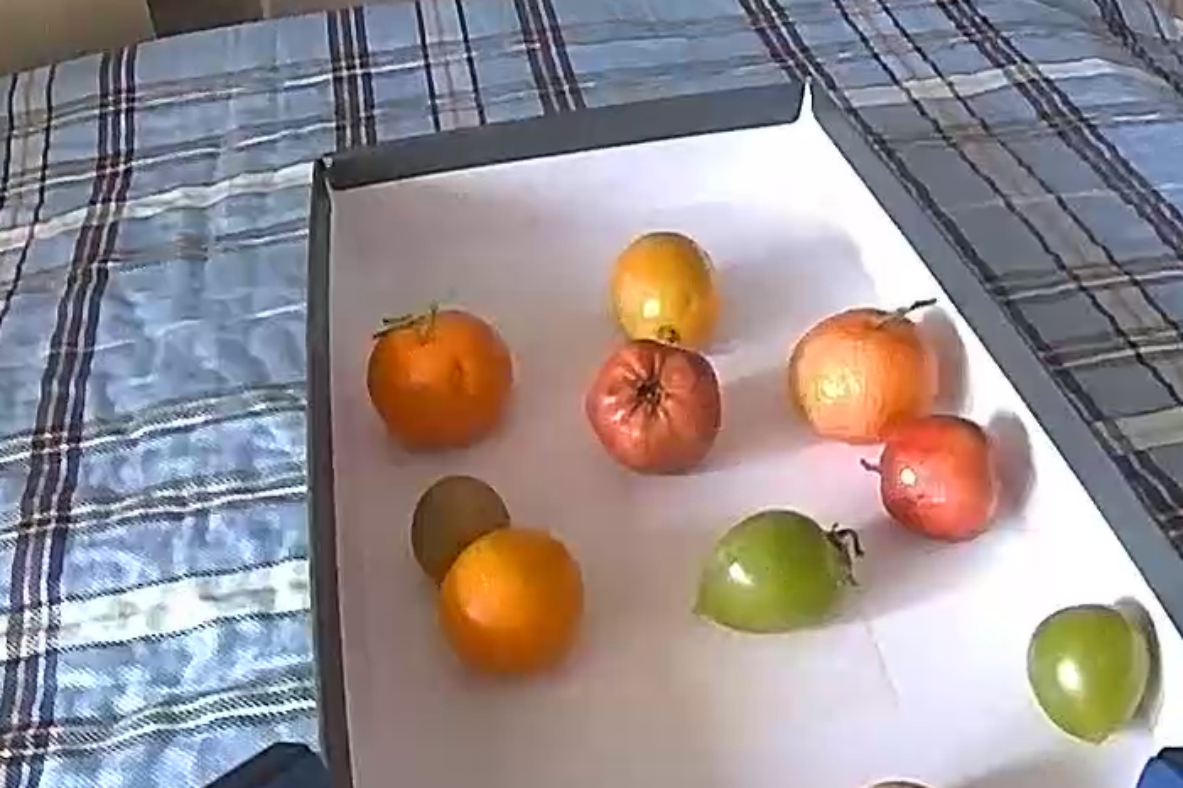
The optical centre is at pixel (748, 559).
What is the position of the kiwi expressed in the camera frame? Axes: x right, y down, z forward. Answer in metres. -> (-0.067, 0.011, 0.290)
